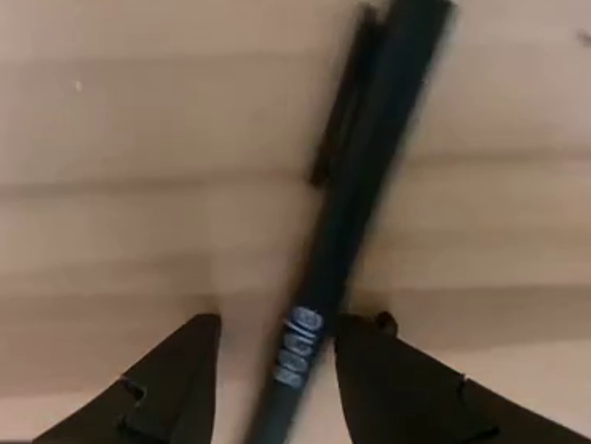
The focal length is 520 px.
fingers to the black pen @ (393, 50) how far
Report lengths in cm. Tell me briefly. Around 5.8 cm, I'd say.
